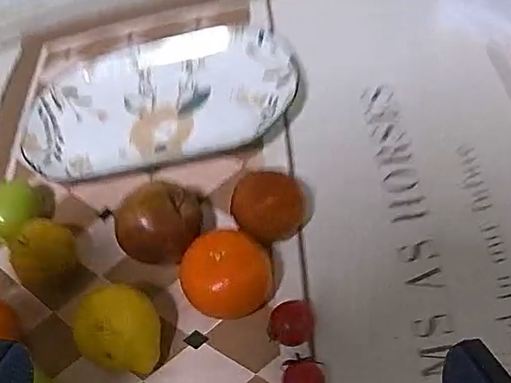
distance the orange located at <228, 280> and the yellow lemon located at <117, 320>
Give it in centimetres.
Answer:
8.0 centimetres
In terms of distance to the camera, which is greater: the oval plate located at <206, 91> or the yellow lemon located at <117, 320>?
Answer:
the oval plate
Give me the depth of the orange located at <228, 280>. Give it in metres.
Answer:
0.328 metres
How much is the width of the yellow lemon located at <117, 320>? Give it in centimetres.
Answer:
6.1 centimetres
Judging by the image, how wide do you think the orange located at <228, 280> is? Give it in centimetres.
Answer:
6.4 centimetres
